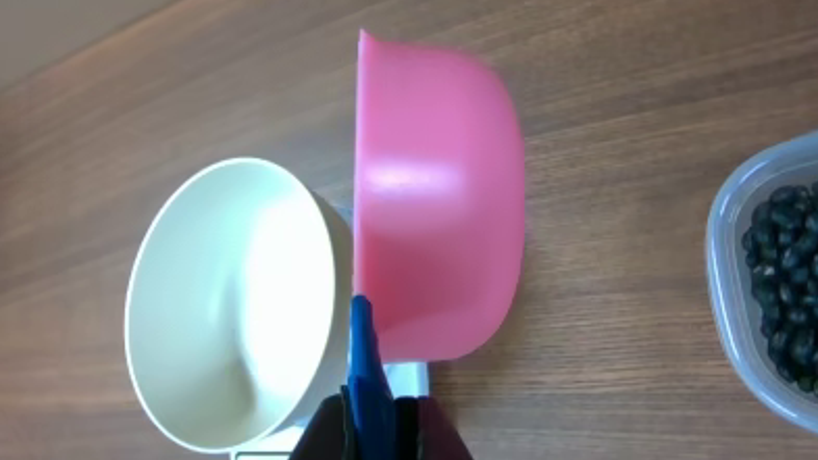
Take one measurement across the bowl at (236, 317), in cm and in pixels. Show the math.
Physical size: about 16.4 cm
Opposite edges: (229, 449), (245, 158)
Size in the image = sqrt((245 - 229)^2 + (449 - 158)^2) = 291 px
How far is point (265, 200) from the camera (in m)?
0.438
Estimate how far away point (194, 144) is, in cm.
59.4
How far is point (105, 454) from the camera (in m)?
0.564
